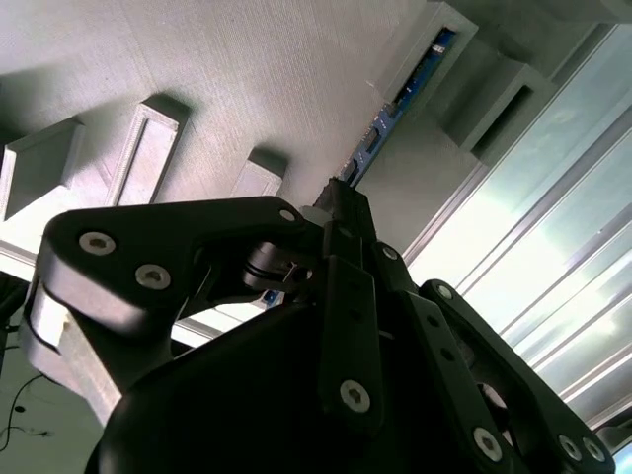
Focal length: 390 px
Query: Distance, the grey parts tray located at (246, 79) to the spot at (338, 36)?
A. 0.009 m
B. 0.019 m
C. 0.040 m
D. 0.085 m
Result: C
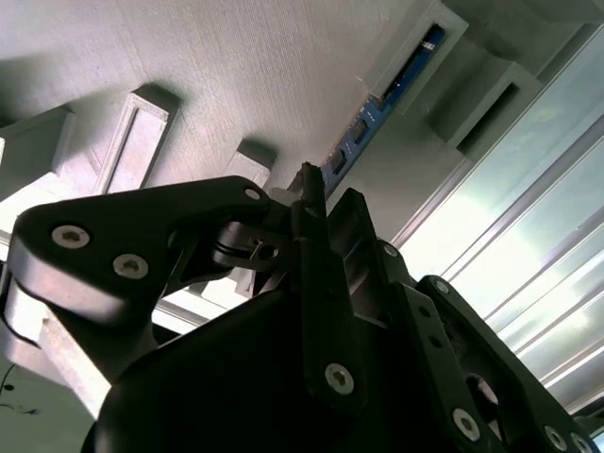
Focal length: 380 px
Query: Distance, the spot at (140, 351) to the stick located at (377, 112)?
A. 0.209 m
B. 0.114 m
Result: B
